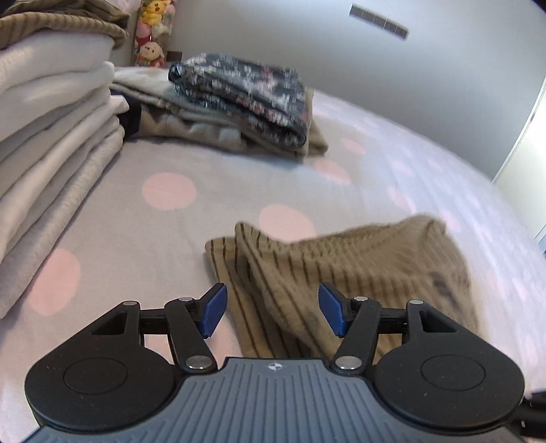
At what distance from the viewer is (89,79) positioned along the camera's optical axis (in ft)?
0.585

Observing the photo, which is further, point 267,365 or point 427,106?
point 427,106

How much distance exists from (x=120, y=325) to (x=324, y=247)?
0.233 metres

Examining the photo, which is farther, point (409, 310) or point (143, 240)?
point (143, 240)

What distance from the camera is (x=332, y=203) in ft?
1.166

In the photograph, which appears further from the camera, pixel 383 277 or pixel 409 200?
pixel 409 200

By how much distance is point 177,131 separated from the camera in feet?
1.131

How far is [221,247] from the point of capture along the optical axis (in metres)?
0.230

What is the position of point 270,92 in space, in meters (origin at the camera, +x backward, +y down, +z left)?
(-0.403, -0.234, 0.009)

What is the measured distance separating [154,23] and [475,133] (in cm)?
249.1

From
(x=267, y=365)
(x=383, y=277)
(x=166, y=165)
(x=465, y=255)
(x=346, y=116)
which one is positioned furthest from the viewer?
(x=346, y=116)

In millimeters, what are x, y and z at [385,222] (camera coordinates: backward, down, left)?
(-363, -6, -166)

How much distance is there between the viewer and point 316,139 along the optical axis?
0.440 meters

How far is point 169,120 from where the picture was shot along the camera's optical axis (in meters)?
0.336

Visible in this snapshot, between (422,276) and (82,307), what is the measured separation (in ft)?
1.102

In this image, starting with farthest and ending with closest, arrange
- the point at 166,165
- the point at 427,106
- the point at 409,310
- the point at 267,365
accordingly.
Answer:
the point at 427,106
the point at 166,165
the point at 409,310
the point at 267,365

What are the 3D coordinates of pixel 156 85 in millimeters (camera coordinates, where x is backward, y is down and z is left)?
(-319, -218, 185)

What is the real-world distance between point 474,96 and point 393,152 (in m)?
1.593

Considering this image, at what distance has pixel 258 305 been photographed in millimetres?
200

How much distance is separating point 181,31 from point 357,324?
1.946 meters

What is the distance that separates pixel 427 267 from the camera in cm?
25.7

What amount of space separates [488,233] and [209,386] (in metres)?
0.708

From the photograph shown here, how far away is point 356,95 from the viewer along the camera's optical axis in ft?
4.945
